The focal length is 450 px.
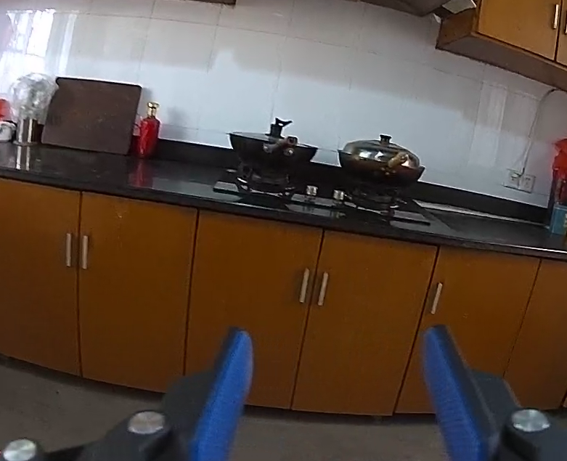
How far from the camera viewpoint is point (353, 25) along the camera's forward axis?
178.6 cm

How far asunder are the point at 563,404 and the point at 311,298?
129.7 centimetres

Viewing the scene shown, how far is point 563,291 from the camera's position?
4.813ft

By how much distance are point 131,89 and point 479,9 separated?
56.87 inches

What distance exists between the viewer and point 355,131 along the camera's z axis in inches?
74.37

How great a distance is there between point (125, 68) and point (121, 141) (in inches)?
13.13

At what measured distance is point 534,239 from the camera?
1557mm

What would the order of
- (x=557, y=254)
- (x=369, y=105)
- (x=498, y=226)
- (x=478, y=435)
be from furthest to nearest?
(x=369, y=105) > (x=498, y=226) > (x=557, y=254) > (x=478, y=435)

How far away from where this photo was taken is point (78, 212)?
1.33 m

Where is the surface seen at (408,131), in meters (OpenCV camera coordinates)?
(0.549, -0.441, 1.897)

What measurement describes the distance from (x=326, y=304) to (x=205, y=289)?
0.40 metres

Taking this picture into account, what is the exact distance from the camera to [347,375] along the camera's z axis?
1.51 metres

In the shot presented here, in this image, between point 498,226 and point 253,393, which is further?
point 498,226

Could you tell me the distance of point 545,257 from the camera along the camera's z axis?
4.696 feet

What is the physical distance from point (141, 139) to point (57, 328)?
2.705 feet

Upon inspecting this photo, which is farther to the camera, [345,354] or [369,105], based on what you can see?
[369,105]

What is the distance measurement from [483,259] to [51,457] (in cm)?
153.6

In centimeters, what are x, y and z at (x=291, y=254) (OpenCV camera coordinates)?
(2.4, 7.4, 139.1)

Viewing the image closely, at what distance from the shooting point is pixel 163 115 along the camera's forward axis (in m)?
1.84

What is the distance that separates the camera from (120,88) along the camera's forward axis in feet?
5.79

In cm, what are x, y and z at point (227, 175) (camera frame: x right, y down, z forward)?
(-21.5, -20.9, 169.0)

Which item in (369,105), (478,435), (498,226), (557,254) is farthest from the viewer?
(369,105)

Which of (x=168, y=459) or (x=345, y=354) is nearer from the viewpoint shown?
(x=168, y=459)
